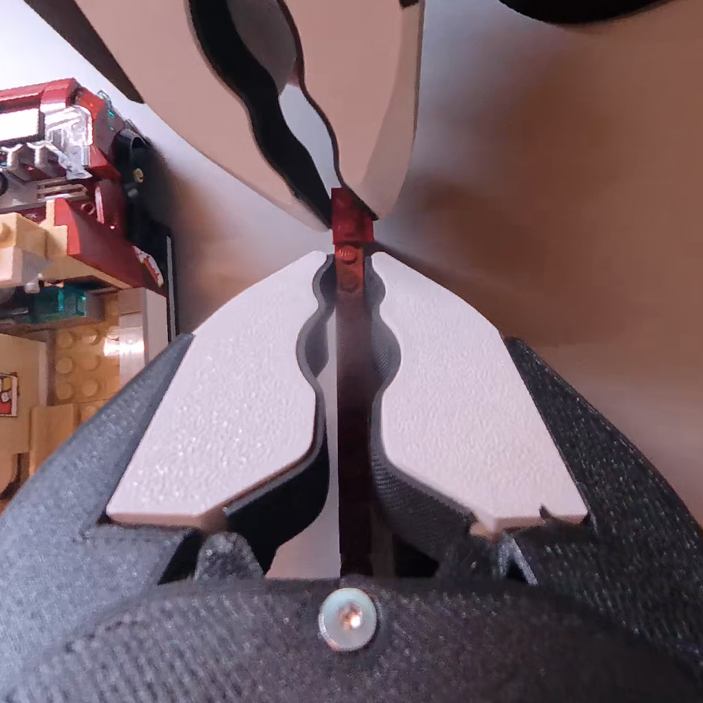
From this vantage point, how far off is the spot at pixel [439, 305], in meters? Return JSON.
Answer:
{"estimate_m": 0.104}
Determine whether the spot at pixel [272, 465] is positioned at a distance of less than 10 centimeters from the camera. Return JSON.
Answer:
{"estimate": true}
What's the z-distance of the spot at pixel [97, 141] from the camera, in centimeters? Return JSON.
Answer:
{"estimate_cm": 14.2}
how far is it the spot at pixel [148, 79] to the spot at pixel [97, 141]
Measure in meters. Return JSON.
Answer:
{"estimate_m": 0.053}
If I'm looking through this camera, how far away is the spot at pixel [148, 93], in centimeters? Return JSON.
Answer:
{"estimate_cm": 10.3}
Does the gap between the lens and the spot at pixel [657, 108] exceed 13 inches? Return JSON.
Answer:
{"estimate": false}
